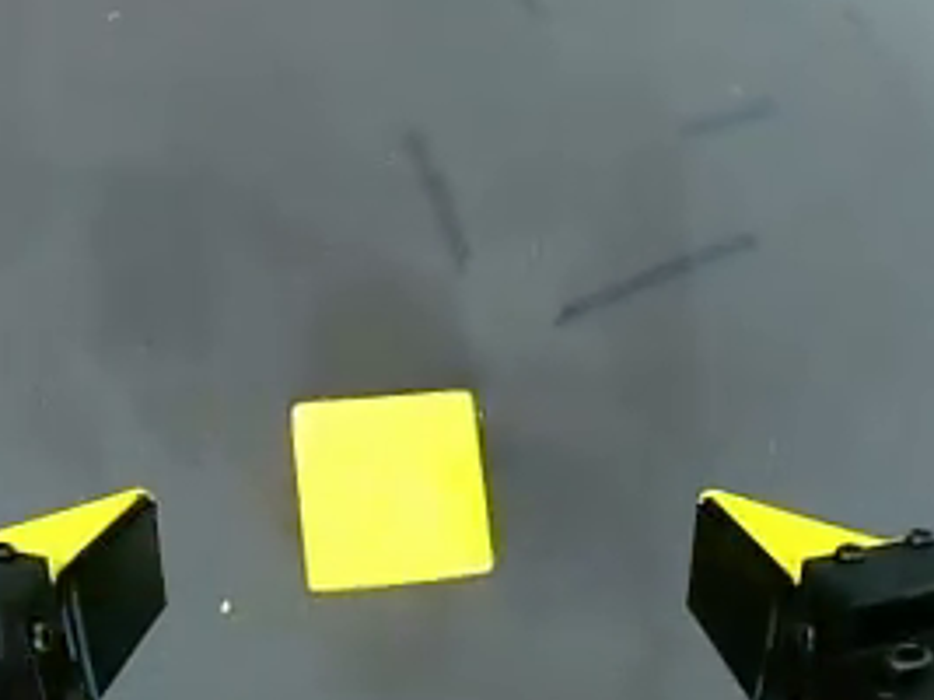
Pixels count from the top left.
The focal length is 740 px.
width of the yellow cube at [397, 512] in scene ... 2.9 centimeters.
